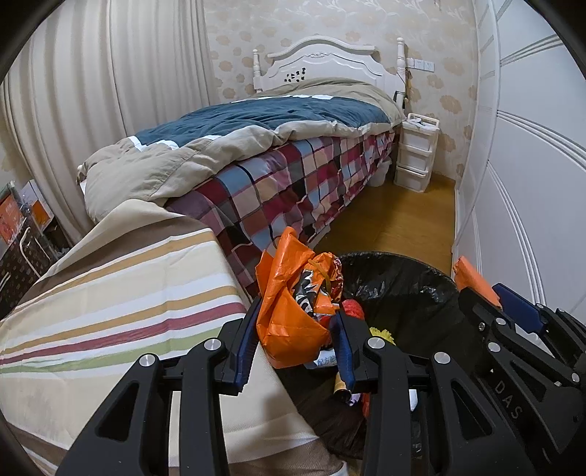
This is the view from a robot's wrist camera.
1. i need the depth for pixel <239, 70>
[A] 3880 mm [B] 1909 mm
B
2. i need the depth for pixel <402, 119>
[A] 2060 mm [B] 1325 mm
B
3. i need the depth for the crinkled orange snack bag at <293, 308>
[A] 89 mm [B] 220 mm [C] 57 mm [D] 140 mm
A
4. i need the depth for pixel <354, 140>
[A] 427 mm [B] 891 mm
B
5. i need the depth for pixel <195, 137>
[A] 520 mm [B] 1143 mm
A
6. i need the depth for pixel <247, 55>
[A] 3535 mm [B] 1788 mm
B
